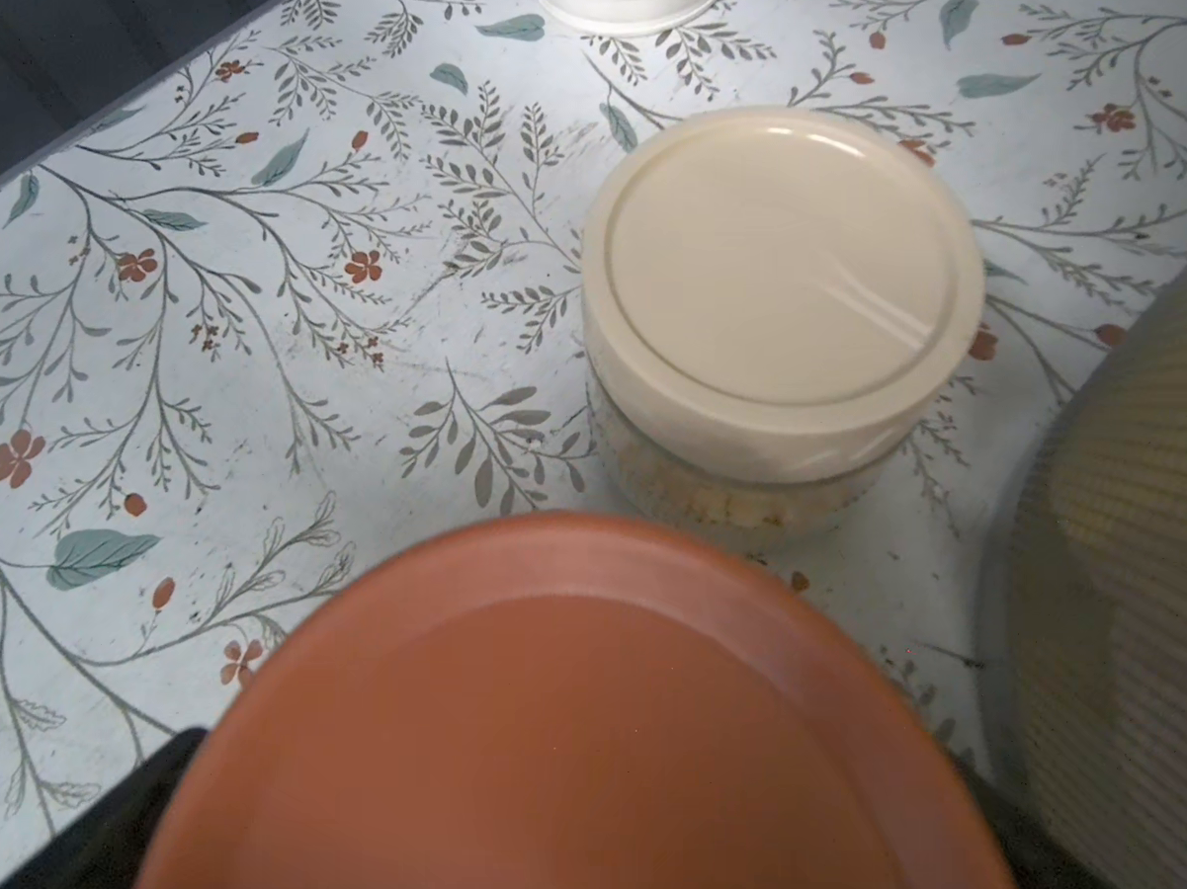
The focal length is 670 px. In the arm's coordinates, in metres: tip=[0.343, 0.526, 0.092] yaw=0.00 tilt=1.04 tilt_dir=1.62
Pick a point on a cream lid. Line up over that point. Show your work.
Cream lid: at (782, 266)
Where the gripper would land: (590, 802)
Error right in the picture: about 0.043 m
Error up in the picture: about 0.081 m
Picture right, in the arm's axes = (cos(yaw), sin(yaw)) = (cos(0.00), sin(0.00)) = (1.000, 0.000)
Picture up, in the arm's axes = (-sin(yaw), cos(yaw)) = (0.000, 1.000)
Move = error right * picture right + error up * picture up = 0.043 * (1.000, 0.000) + 0.081 * (0.000, 1.000) = (0.043, 0.081) m
Goal = tip + move = (0.343, 0.526) + (0.043, 0.081) = (0.386, 0.607) m
Distance to move = sqrt(0.043^2 + 0.081^2) = 0.092 m
Lined up already (within 0.02 m)? 0.092 >= 0.02, so no
